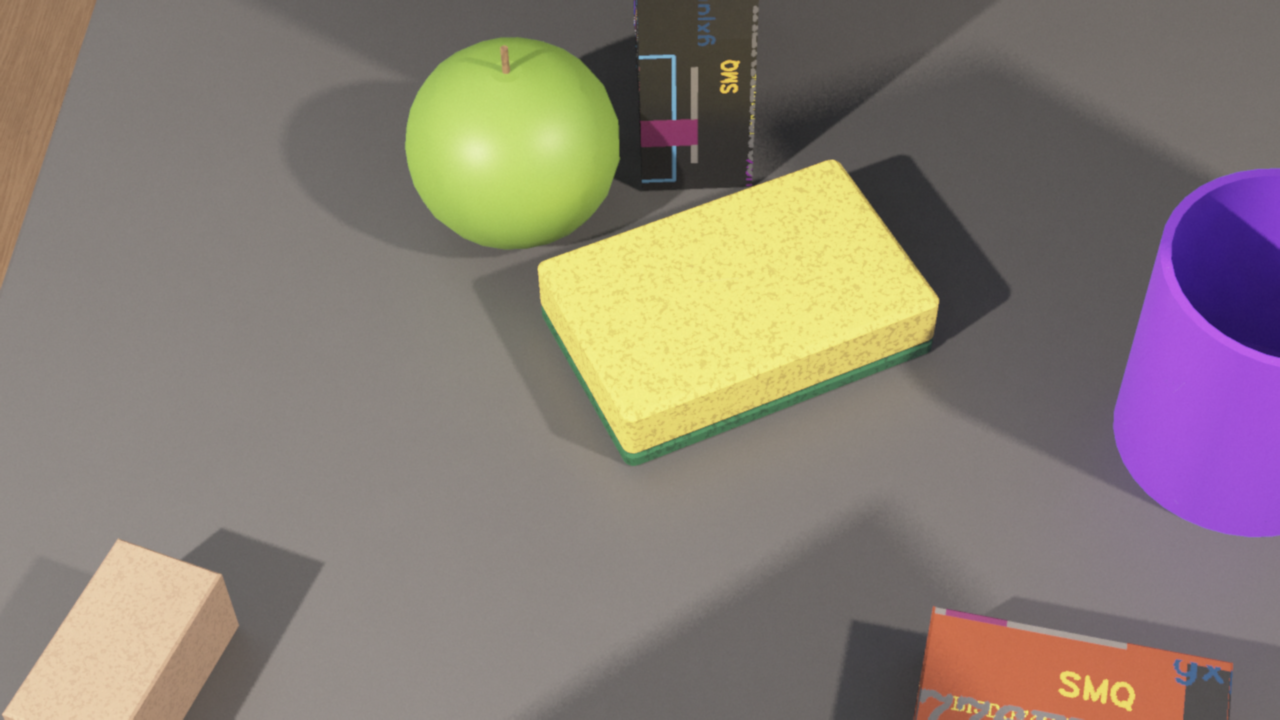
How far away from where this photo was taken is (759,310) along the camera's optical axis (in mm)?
642

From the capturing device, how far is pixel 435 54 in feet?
2.479

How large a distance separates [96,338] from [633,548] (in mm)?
198

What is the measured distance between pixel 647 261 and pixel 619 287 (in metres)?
0.014

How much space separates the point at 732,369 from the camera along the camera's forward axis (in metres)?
0.627

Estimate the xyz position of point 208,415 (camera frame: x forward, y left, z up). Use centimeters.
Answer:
(65.3, 13.9, -1.8)

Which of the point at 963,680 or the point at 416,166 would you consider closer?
the point at 963,680

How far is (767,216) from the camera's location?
0.666 meters

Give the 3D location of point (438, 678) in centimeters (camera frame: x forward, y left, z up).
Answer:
(59.1, 5.9, -9.3)

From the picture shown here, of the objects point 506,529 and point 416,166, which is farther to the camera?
point 416,166

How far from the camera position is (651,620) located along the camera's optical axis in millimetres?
602

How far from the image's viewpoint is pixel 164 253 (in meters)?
0.696

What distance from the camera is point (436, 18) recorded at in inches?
30.23

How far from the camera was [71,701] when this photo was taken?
55.5 cm

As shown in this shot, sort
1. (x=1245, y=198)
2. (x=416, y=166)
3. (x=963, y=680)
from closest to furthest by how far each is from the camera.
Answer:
(x=963, y=680), (x=1245, y=198), (x=416, y=166)

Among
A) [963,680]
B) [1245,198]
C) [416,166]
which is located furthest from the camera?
[416,166]

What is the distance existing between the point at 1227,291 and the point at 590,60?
249mm

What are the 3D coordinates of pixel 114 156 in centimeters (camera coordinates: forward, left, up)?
(72.6, 18.8, 7.3)

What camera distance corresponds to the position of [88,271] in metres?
0.692

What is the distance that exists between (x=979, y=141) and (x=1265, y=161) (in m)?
0.100

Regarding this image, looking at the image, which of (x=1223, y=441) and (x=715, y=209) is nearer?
(x=1223, y=441)

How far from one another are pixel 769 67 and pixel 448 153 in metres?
0.152

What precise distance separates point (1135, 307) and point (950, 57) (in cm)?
13.1
